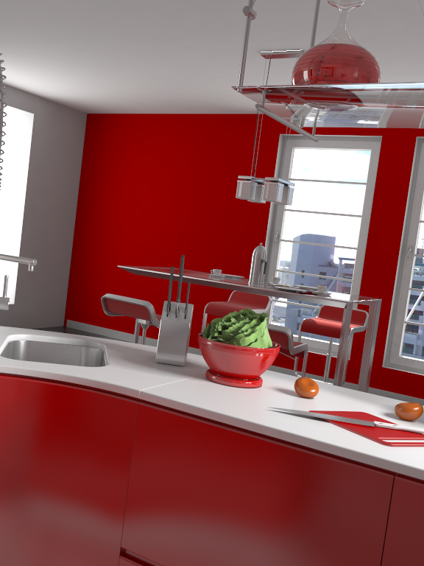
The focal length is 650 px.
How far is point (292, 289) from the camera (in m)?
4.20
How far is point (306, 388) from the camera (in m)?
1.71
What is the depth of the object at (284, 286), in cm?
446.5
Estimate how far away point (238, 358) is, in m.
1.76
